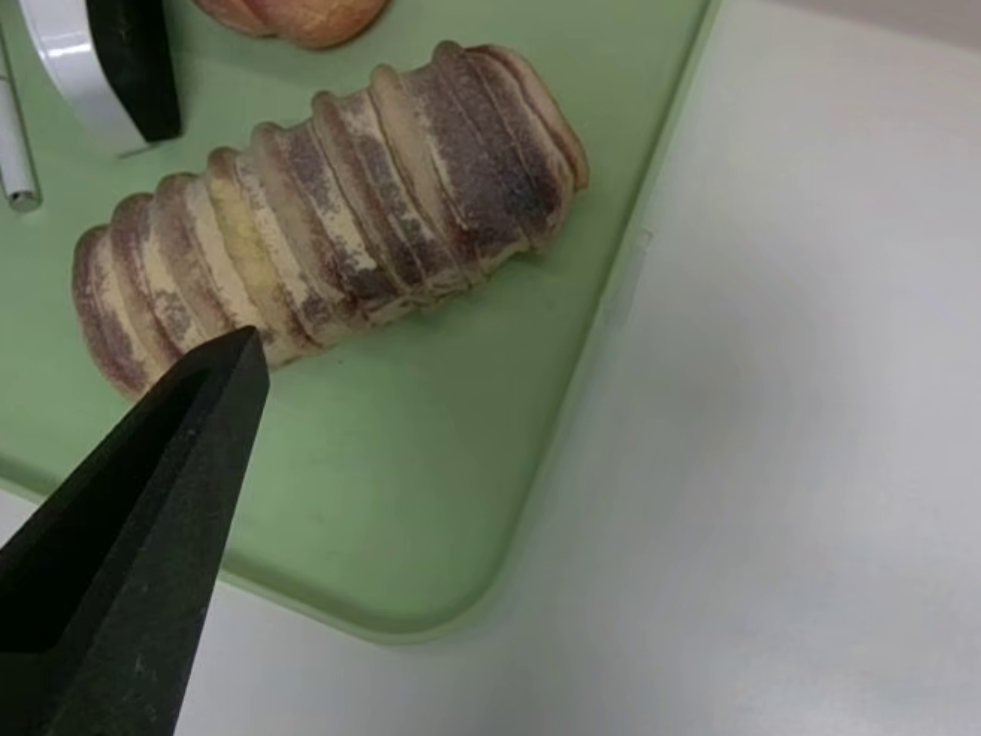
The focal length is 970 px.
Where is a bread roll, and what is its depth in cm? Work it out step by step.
Position in the image: (332, 206)
Opposite edges: (76, 332), (568, 117)
Apparent size = √((568 - 76)² + (332 - 117)²) = 537 px
True size ≈ 15.1 cm
Distance = focal length × true size / apparent size = 970 × 15.1 / 537 = 27.3 cm
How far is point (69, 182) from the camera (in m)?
0.32
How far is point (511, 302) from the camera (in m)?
0.29
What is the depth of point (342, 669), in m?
0.28
